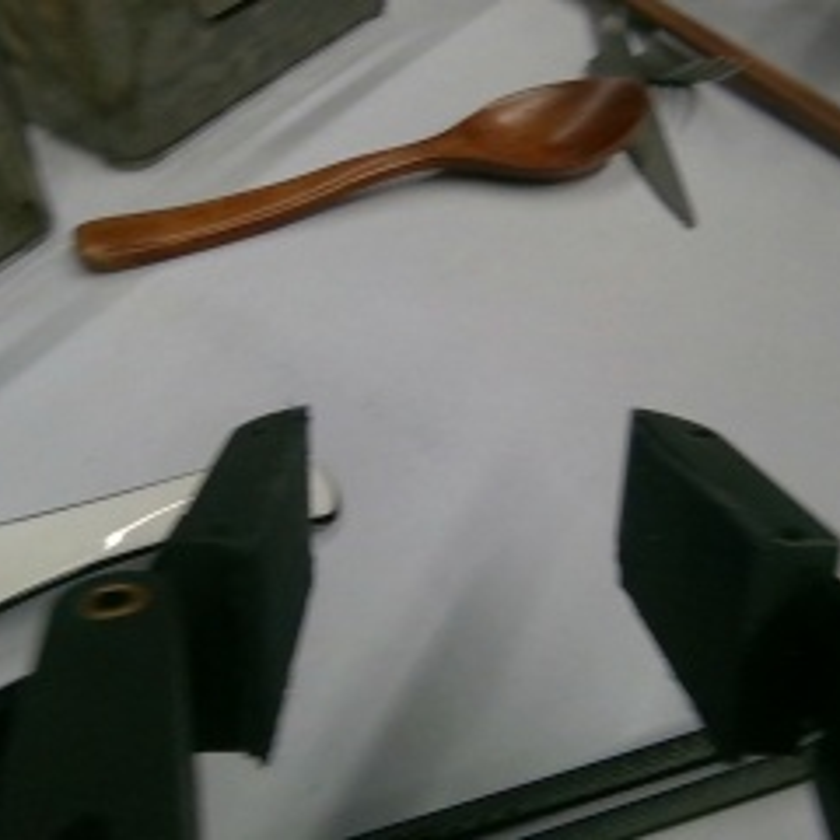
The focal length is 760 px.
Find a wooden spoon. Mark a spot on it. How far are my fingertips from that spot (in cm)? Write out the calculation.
Where the fingertips would meet: at (471, 463), depth ≈ 11.2 cm
Wooden spoon: at (544, 134), depth ≈ 23.3 cm
Forward = object depth − fingertip depth = 23.3 − 11.2 = 12.1 cm
Right of the fingertips ≈ 3.4 cm
Down from the fingertips ≈ -9.4 cm
Total distance = √(forward² + right² + down²) = √(12.1² + 3.4² + (-9.4)²) = 15.7 cm
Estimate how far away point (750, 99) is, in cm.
28.6
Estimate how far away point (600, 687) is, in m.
0.142
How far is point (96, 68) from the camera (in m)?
0.203
